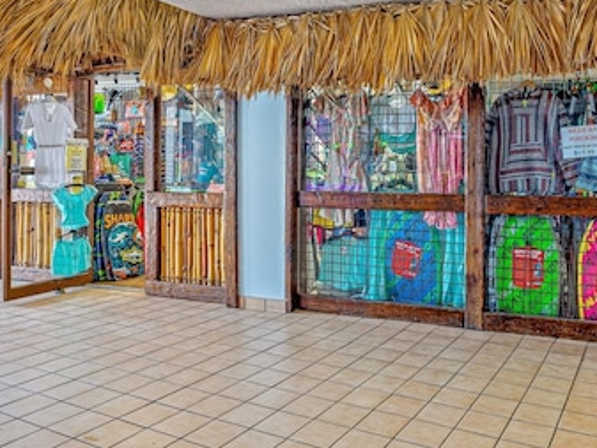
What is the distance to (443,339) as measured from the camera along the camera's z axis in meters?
3.99

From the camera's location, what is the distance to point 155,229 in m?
5.65

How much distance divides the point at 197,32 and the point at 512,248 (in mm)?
3101

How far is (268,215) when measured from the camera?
499 cm

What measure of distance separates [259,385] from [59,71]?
3667 millimetres

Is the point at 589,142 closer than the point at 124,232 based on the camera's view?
Yes

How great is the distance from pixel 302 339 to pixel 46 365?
158 centimetres

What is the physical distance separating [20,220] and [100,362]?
11.4ft

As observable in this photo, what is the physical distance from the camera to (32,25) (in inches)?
202

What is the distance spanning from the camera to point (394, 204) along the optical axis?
14.7ft

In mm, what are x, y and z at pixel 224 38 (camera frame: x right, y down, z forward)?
(-593, -1547, 4784)

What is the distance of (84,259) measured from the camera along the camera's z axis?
245 inches

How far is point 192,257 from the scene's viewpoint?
5.46 meters

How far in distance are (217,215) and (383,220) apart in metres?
1.59

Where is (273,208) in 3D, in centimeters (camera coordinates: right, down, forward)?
(-19, -14, 496)

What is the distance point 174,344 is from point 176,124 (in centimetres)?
232

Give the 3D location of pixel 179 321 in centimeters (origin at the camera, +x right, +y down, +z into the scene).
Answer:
(-91, 77, 474)

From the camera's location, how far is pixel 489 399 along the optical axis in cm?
289

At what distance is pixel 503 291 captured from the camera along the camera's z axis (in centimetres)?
413

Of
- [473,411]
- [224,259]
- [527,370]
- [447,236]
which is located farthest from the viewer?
[224,259]

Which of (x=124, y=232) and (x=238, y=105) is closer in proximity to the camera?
(x=238, y=105)

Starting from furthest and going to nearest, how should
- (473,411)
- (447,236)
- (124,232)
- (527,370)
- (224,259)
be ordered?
(124,232), (224,259), (447,236), (527,370), (473,411)
